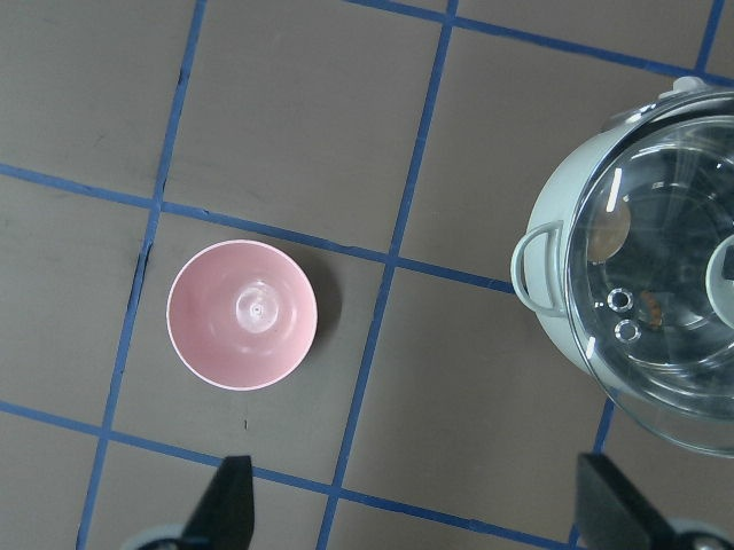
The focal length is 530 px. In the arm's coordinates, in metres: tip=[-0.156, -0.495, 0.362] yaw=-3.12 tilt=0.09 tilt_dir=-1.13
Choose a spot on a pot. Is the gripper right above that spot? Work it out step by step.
Pot: pixel (640, 264)
Spot straight below the gripper: (397, 327)
Gap right in the image ≈ 0.207 m
Gap up in the image ≈ 0.060 m
Image right, in the arm's axes = (cos(yaw), sin(yaw)) = (cos(-3.12), sin(-3.12)) = (-1.000, -0.022)
Image up, in the arm's axes = (-sin(yaw), cos(yaw)) = (0.022, -1.000)
Move = gap right × image right + gap up × image up = 0.207 × (-1.000, -0.022) + 0.060 × (0.022, -1.000) = (-0.206, -0.065) m
Target = tip + move = (-0.156, -0.495) + (-0.206, -0.065) = (-0.362, -0.560) m
Length of the move = √((-0.206)² + (-0.065)²) = 0.216 m
Lined up (within 0.02 m)? 0.216 ≥ 0.02, so no
